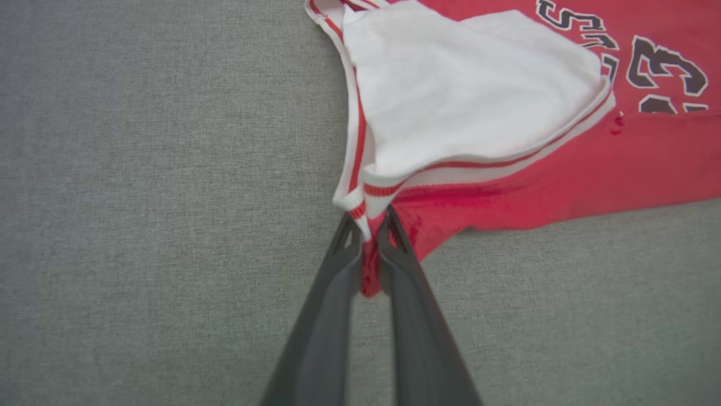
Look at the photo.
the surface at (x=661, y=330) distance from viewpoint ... 15.6 cm.
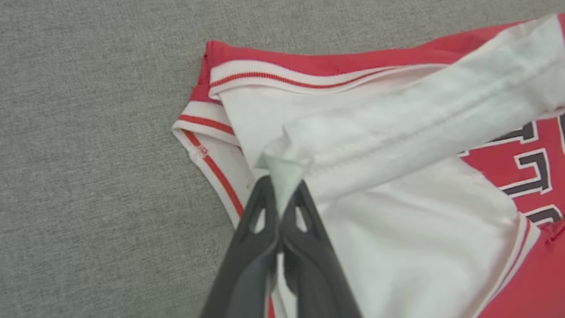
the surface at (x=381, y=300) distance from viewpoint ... 17.4 cm.
